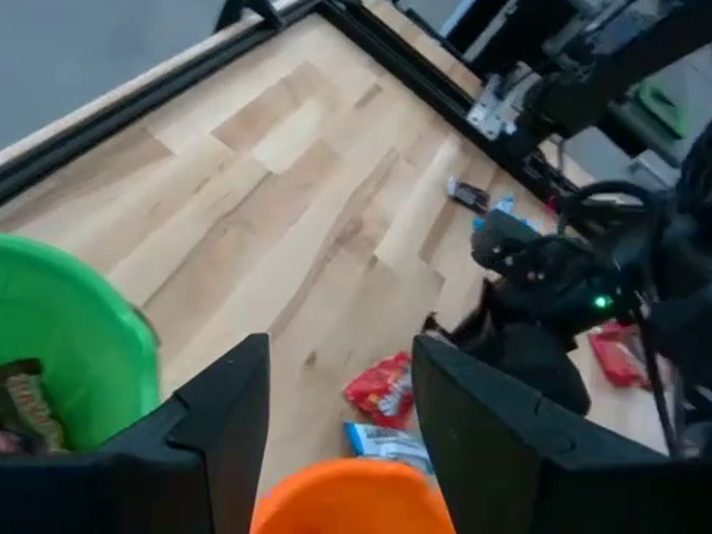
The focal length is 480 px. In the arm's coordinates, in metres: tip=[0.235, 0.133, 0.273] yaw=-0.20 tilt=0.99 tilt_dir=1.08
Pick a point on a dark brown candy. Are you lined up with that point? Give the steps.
Dark brown candy: pixel (9, 387)
Going straight down, the gripper lands at: (152, 508)
Error right in the picture ≈ -0.103 m
Error up in the picture ≈ 0.058 m
Picture right, in the arm's axes = (cos(yaw), sin(yaw)) = (cos(-0.20), sin(-0.20)) = (0.980, -0.199)
Picture up, in the arm's axes = (-sin(yaw), cos(yaw)) = (0.199, 0.980)
Move = error right × picture right + error up × picture up = -0.103 × (0.980, -0.199) + 0.058 × (0.199, 0.980) = (-0.089, 0.077) m
Target = tip + move = (0.235, 0.133) + (-0.089, 0.077) = (0.146, 0.210) m
Length of the move = √((-0.089)² + 0.077²) = 0.118 m
Lined up (within 0.02 m)? 0.118 ≥ 0.02, so no
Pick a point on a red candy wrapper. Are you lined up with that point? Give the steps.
Red candy wrapper: pixel (378, 392)
Going straight down, the gripper lands at: (152, 508)
Error right in the picture ≈ 0.180 m
Error up in the picture ≈ 0.102 m
Picture right, in the arm's axes = (cos(yaw), sin(yaw)) = (cos(-0.20), sin(-0.20)) = (0.980, -0.199)
Picture up, in the arm's axes = (-sin(yaw), cos(yaw)) = (0.199, 0.980)
Move = error right × picture right + error up × picture up = 0.180 × (0.980, -0.199) + 0.102 × (0.199, 0.980) = (0.197, 0.064) m
Target = tip + move = (0.235, 0.133) + (0.197, 0.064) = (0.432, 0.197) m
Length of the move = √(0.197² + 0.064²) = 0.207 m
Lined up (within 0.02 m)? 0.207 ≥ 0.02, so no
